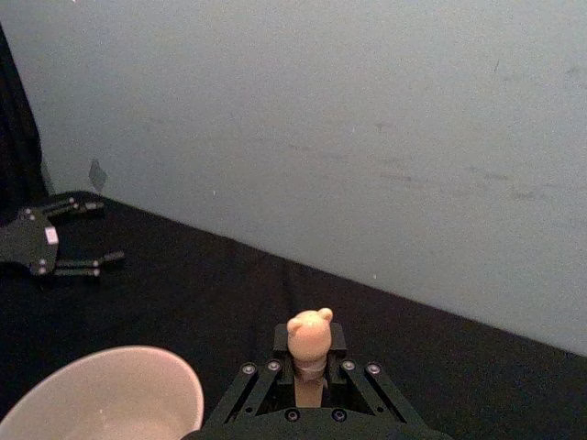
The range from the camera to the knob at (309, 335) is 13.8 cm.
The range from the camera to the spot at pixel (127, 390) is 29.8 cm.
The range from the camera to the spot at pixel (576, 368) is 37.5 cm.
